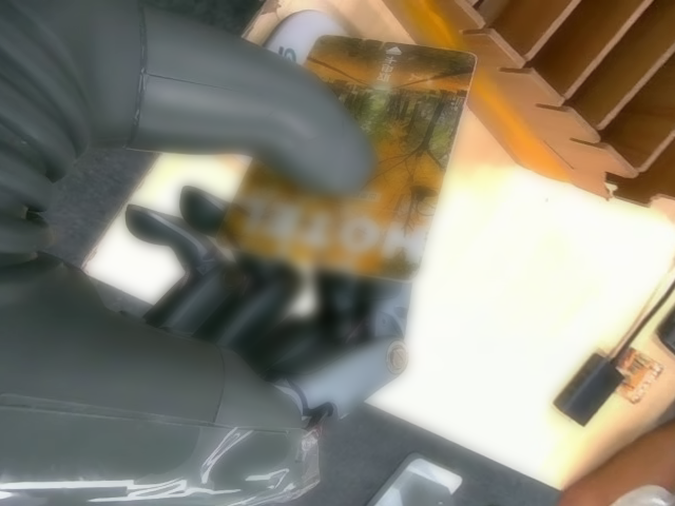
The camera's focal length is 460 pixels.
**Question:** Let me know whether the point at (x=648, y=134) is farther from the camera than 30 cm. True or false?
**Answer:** false

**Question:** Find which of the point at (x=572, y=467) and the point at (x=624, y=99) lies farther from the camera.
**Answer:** point at (x=572, y=467)

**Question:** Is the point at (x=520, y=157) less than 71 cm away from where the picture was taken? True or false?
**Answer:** true

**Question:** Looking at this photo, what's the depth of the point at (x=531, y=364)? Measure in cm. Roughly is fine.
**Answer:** 40

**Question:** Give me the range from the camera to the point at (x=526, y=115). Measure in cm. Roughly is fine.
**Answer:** 24

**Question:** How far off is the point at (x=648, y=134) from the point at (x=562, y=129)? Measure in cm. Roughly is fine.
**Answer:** 4

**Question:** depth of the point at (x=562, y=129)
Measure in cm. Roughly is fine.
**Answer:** 22

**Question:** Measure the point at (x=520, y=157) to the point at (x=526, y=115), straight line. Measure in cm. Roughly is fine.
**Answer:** 6

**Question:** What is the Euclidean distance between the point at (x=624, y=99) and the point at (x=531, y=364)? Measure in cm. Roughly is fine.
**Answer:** 26

